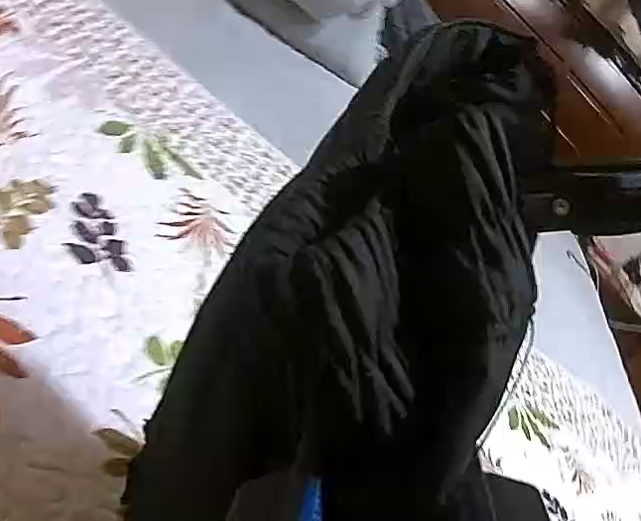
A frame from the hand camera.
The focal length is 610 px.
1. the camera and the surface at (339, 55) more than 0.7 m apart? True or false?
true
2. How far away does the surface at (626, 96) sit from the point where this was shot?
1.91 m
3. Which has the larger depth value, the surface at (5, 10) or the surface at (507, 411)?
the surface at (507, 411)
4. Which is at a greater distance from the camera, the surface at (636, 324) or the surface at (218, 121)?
the surface at (636, 324)
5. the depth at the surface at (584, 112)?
1.93 m
